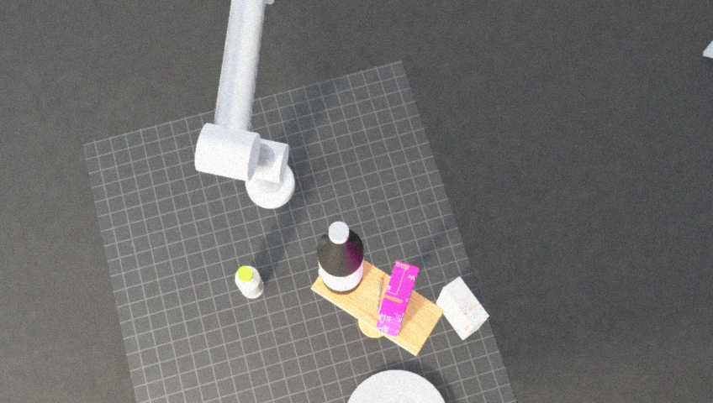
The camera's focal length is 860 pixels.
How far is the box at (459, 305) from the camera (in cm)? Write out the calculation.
Actual size ≈ 10.1 cm
Opposite edges: (445, 286), (477, 329)
Size in the image = √((477 - 445)² + (329 - 286)²) = 54 px
Depth = focal length · actual size / size in the image = 860 · 10.1 / 54 = 160.9 cm
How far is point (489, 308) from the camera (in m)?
2.565
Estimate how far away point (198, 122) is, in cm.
193.5
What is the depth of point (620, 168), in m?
2.697
